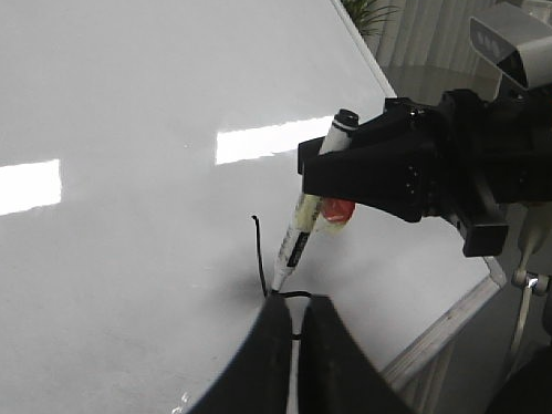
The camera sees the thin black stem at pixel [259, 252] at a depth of 37 cm.
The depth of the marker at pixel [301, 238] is 35 cm.
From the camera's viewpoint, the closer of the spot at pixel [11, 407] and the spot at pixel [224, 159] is the spot at pixel [11, 407].
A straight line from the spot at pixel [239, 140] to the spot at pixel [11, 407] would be 23 cm long.
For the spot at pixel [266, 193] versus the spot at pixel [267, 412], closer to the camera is the spot at pixel [267, 412].
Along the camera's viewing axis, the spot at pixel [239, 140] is 41 cm out.
